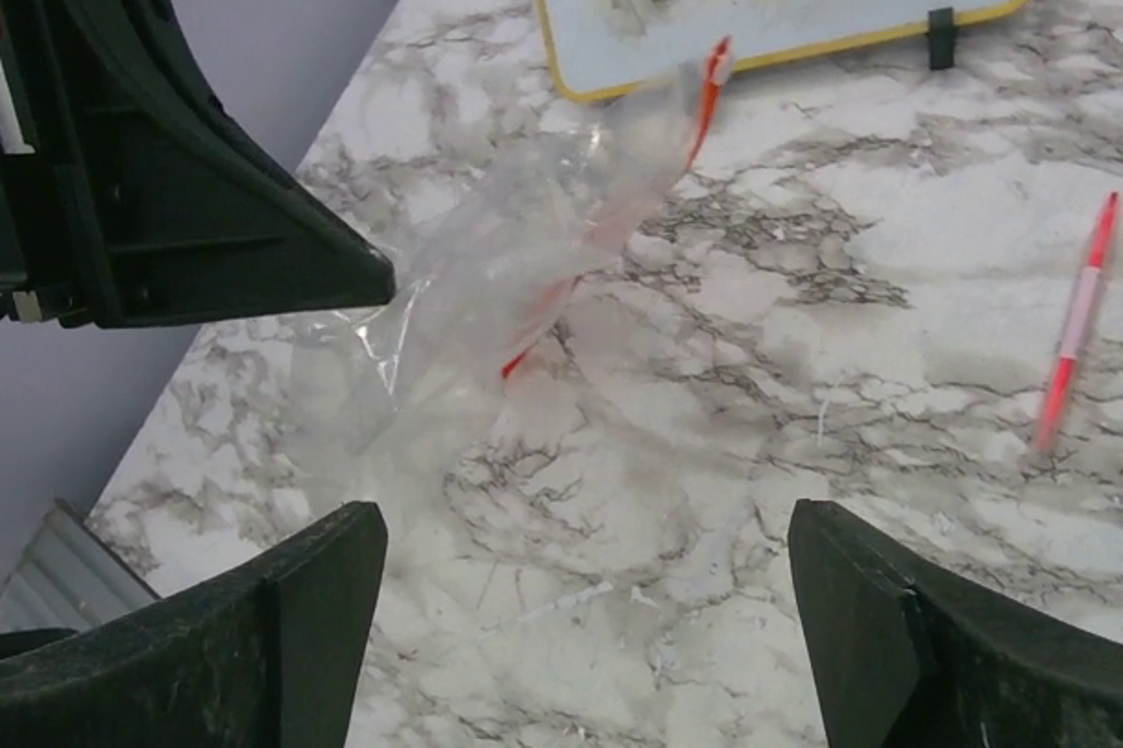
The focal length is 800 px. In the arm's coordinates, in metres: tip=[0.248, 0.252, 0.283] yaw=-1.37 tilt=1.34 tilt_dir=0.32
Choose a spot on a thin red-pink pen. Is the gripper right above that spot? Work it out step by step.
Thin red-pink pen: at (1083, 301)
Where the gripper would land: (853, 676)
Gap right in the picture ≈ 0.130 m
Gap up in the picture ≈ 0.160 m
Picture right, in the arm's axes = (cos(yaw), sin(yaw)) = (cos(-1.37), sin(-1.37)) = (0.199, -0.980)
Picture up, in the arm's axes = (-sin(yaw), cos(yaw)) = (0.980, 0.199)
Move = gap right × picture right + gap up × picture up = 0.130 × (0.199, -0.980) + 0.160 × (0.980, 0.199) = (0.183, -0.096) m
Goal = tip + move = (0.248, 0.252) + (0.183, -0.096) = (0.431, 0.156) m
Length of the move = √(0.183² + (-0.096)²) = 0.207 m
Lined up (within 0.02 m)? 0.207 ≥ 0.02, so no
